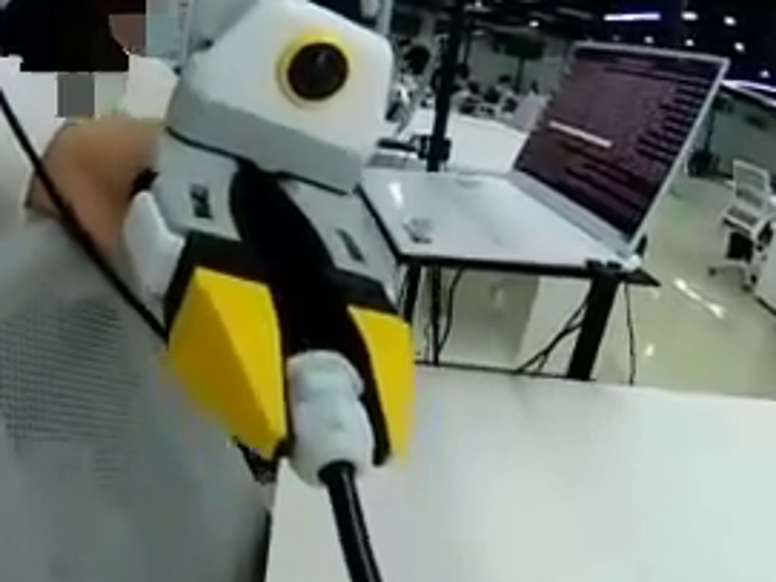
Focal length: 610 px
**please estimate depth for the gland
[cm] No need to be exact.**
around 13 centimeters

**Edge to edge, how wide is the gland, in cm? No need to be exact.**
around 2 centimeters

